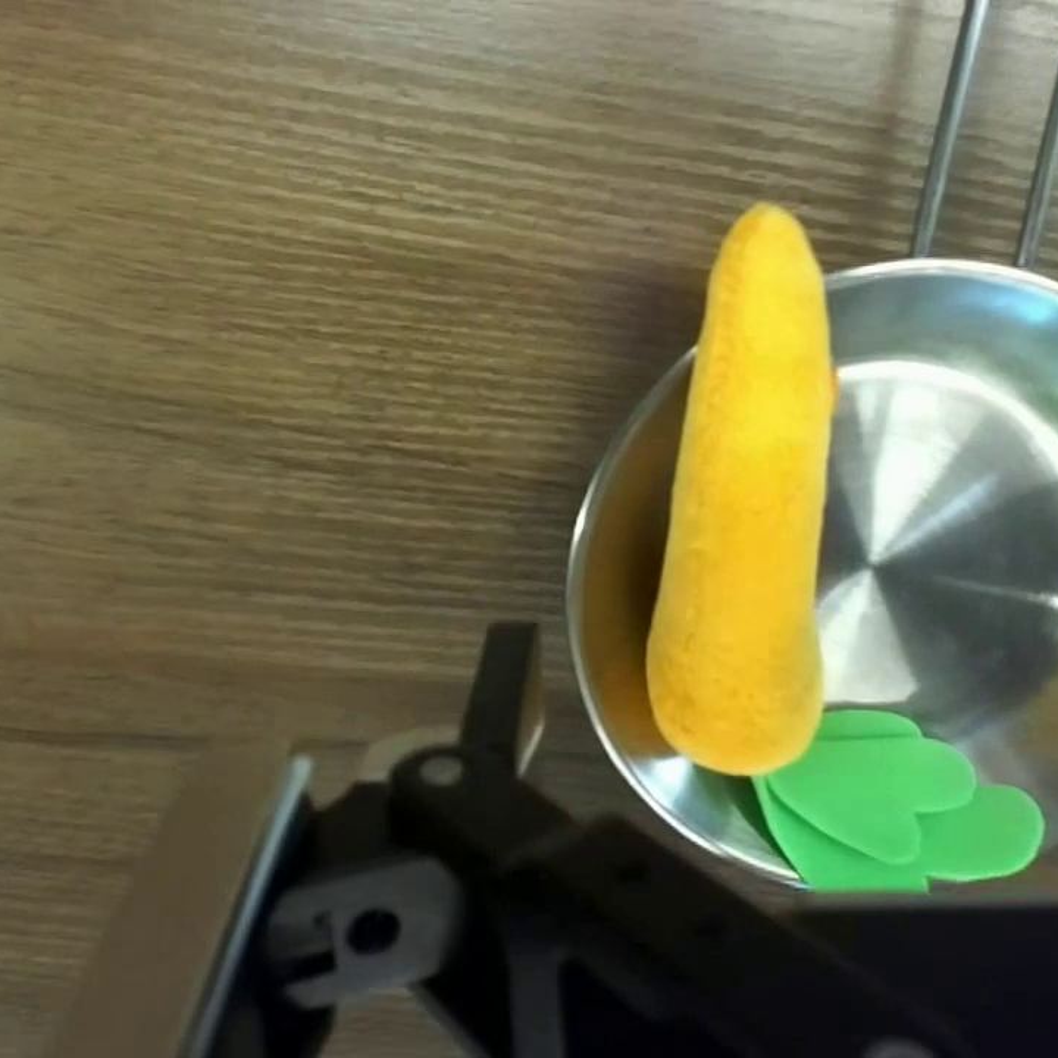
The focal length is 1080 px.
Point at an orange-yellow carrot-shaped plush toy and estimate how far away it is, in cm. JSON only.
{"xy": [732, 651], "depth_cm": 19.6}
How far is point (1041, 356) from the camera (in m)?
0.220
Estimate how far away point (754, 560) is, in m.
0.192
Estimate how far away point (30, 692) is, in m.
0.256
